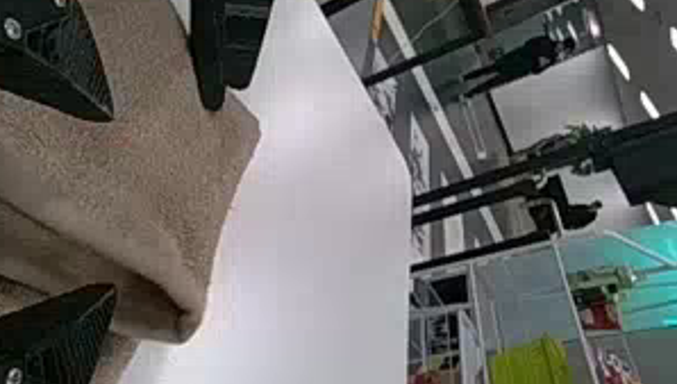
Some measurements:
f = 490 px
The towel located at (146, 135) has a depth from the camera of 26 centimetres.
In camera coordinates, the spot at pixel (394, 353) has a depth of 50 centimetres.
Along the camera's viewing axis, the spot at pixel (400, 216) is 66 centimetres out.
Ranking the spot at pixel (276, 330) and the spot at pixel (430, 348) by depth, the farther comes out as the spot at pixel (430, 348).
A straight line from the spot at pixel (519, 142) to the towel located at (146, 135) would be 897 centimetres long.
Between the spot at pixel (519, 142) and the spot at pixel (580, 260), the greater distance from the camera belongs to the spot at pixel (519, 142).
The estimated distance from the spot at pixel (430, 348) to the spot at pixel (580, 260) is 77 centimetres.
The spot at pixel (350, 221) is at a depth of 50 centimetres.
